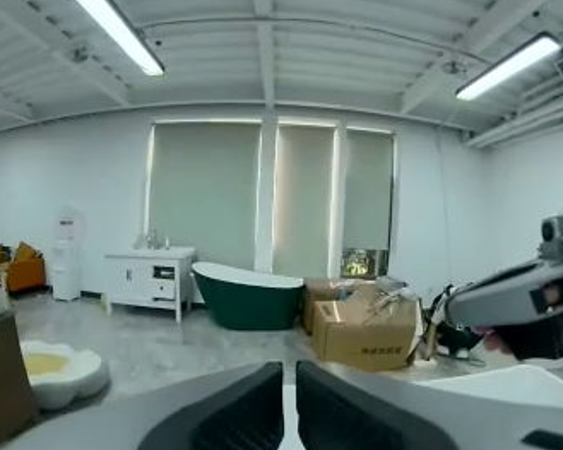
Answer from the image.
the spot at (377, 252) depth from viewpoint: 378 cm.
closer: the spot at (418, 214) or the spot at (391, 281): The spot at (391, 281).
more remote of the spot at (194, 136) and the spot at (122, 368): The spot at (194, 136).
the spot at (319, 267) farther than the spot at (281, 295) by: 80 cm.
